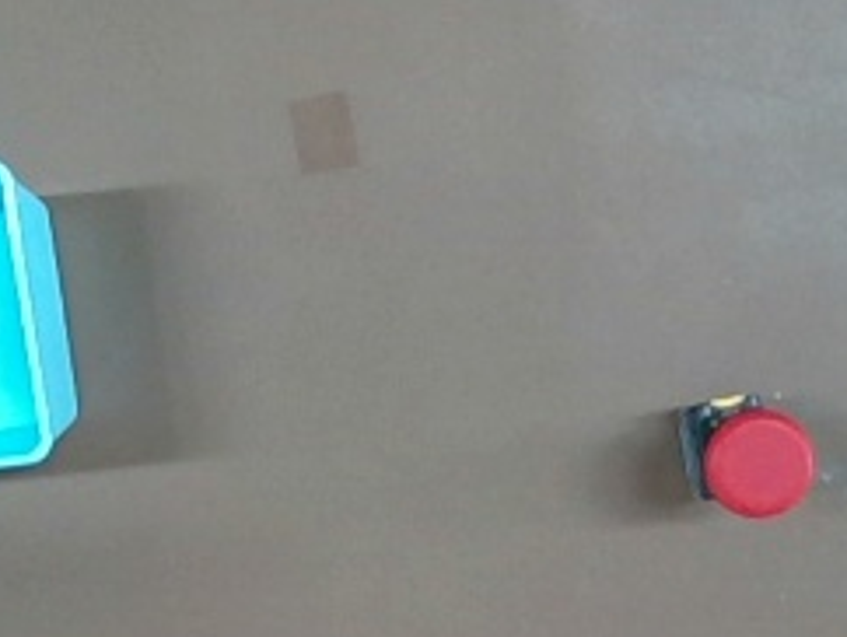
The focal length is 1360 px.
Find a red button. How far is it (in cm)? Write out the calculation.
Location: (761, 463)
Edge pixels: (705, 463), (813, 463)
Span in pixels = 813 − 705 = 108 px
Physical span ≈ 3.8 cm
Distance from the camera = focal length × physical span / span in pixels = 1360 × 3.8 / 108 = 47.9 cm
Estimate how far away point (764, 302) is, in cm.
54.6
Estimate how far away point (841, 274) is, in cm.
54.4
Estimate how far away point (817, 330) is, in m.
0.547
